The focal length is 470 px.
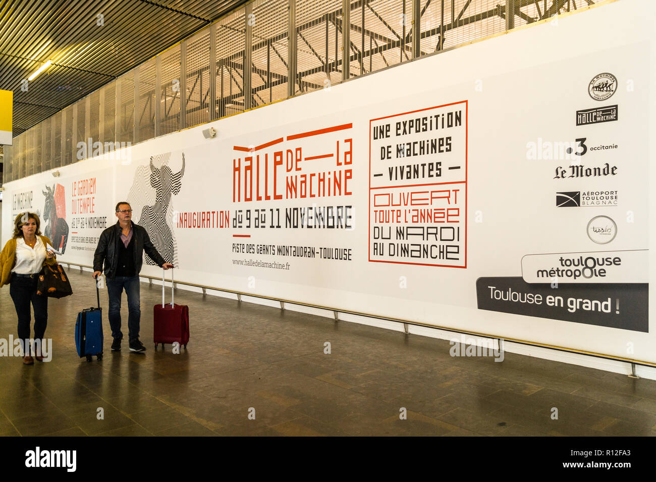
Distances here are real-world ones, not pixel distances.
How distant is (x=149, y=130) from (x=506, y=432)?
1097 cm

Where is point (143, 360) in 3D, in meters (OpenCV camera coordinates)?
(-1.87, 1.20, 4.74)

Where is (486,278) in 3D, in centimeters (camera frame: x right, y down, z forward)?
(172, 40, 507)

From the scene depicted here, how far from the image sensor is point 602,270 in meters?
4.25

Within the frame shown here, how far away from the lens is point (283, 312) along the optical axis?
299 inches

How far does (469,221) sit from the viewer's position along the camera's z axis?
521 cm

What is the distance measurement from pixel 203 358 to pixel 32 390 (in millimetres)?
1528

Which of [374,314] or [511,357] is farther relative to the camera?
[374,314]

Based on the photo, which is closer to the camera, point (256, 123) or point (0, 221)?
point (256, 123)

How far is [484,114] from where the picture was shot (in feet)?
16.7

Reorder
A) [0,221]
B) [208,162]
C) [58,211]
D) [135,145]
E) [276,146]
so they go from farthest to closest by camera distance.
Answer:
[0,221], [58,211], [135,145], [208,162], [276,146]

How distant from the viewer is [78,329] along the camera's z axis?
4.62 m

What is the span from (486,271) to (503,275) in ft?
0.64

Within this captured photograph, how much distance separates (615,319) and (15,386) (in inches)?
204

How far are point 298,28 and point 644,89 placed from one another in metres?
5.28

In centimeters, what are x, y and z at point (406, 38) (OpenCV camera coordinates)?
(102, -264, 610)

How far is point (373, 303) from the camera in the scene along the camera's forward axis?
6316 millimetres

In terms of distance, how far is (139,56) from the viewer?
1153 centimetres

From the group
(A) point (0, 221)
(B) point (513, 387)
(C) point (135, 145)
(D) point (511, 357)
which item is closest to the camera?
(B) point (513, 387)

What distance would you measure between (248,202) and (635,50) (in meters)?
6.04

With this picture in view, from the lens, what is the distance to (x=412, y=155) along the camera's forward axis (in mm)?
5781

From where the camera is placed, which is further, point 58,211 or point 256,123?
point 58,211

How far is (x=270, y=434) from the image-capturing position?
2971 mm
